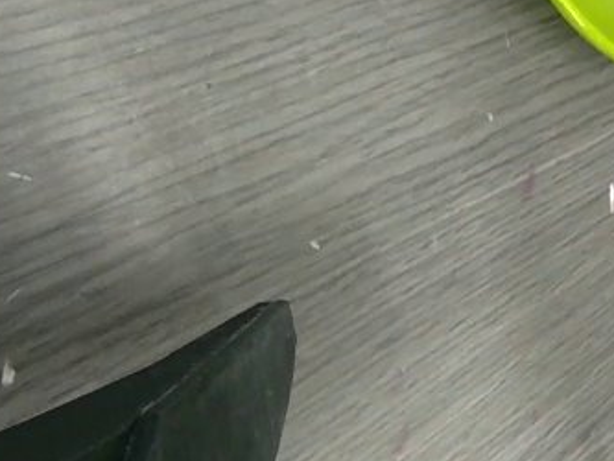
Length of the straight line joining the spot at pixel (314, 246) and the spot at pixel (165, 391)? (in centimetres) ~7.0 cm
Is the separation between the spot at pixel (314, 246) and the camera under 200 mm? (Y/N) Y
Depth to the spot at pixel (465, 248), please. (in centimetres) The camera is 19.5 cm from the spot at pixel (465, 248).
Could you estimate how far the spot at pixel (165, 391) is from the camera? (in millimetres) Its depth is about 108 mm.
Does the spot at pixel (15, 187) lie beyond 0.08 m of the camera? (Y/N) Y
